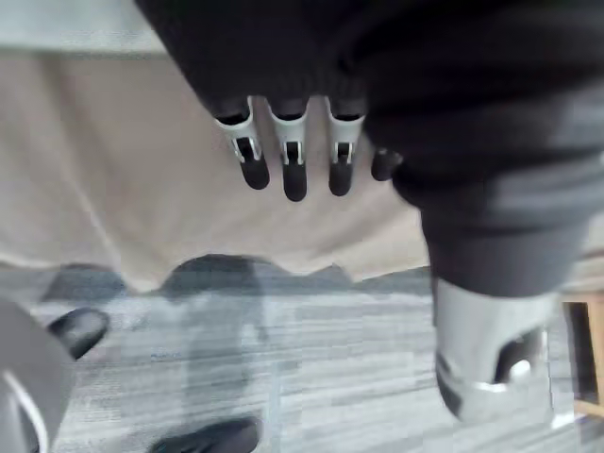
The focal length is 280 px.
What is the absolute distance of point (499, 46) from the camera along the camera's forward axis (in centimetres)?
4.2

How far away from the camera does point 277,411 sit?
1.869 ft

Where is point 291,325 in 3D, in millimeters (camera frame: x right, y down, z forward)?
(-40, 194, 616)

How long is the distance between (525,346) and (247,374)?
0.579 metres

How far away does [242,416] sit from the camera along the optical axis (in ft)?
1.770

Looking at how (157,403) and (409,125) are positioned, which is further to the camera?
(157,403)

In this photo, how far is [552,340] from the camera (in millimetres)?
1044

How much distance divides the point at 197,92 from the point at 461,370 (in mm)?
97

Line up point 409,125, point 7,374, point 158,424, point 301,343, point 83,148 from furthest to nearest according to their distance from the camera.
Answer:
point 301,343 → point 158,424 → point 7,374 → point 83,148 → point 409,125

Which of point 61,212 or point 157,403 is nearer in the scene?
point 61,212

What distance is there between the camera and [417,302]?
0.795 m

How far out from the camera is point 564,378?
3.384 ft

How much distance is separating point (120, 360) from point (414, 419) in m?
0.677

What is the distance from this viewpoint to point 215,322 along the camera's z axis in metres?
0.551

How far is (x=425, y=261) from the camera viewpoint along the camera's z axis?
251mm

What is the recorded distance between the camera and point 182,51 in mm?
59

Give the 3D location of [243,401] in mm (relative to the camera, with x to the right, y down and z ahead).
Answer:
(-125, 317, 546)

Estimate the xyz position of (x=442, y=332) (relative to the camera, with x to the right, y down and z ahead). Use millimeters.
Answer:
(35, 25, 74)

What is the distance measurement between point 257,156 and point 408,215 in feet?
0.386

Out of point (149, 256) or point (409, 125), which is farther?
point (149, 256)

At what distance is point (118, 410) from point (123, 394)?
0.024m

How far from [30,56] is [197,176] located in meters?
0.069

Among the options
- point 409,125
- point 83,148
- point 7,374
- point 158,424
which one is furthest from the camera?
point 158,424
